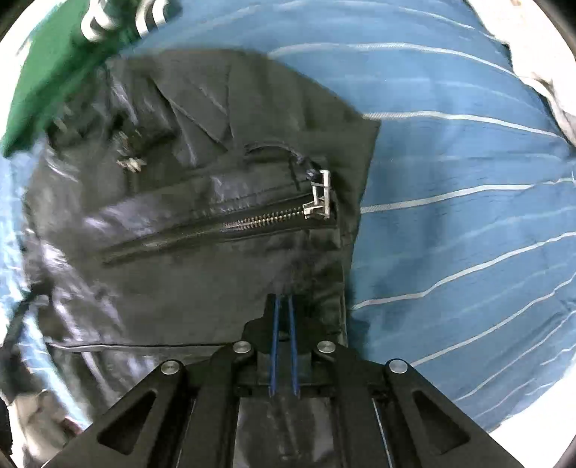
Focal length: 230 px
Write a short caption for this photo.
Gripper over a black zippered item on blue fabric
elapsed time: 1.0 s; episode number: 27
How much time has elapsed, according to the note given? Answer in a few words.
1.0 s
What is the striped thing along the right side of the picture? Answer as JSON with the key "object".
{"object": "blue fabric with white stripes"}
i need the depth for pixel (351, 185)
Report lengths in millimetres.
148
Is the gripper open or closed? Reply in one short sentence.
The gripper looks closed, with its two fingertips together.
